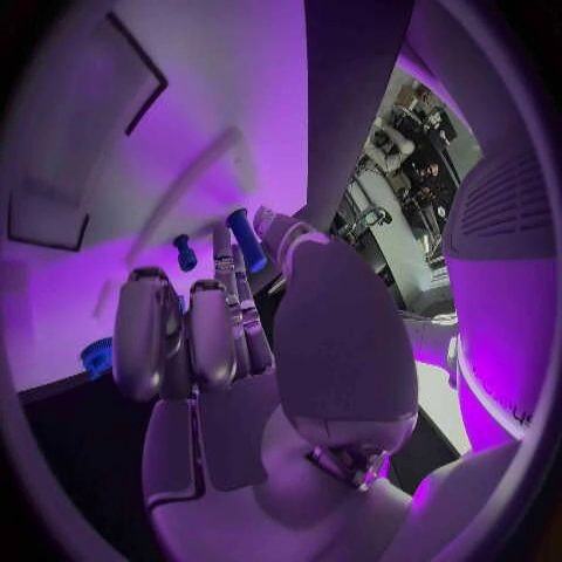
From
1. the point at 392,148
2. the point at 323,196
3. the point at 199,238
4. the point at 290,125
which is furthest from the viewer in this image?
the point at 392,148

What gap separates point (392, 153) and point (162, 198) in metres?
2.488

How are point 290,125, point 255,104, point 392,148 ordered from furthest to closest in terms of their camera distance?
point 392,148
point 290,125
point 255,104

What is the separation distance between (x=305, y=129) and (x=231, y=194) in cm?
7.2

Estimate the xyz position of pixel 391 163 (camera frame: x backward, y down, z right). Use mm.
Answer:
(-1507, -1230, 1495)

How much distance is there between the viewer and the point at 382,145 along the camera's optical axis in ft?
5.075

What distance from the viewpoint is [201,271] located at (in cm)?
17.1

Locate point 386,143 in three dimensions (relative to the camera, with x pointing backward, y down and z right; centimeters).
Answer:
(-149.5, -148.4, 147.9)

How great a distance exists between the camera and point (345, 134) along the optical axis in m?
0.132

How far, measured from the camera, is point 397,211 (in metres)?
2.206

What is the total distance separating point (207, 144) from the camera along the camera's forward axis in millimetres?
67

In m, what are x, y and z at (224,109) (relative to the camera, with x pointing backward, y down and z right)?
(-0.057, -0.068, -0.026)

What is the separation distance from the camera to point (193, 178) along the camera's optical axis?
0.075 meters

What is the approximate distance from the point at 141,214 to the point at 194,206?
3.5cm

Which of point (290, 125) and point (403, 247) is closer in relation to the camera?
point (290, 125)

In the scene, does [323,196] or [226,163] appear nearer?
[226,163]

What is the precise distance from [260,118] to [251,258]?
0.079m

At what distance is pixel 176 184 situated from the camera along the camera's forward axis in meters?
0.071

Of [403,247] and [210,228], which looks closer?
[210,228]

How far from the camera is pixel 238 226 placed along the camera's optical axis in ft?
0.402

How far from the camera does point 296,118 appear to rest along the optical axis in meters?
0.088
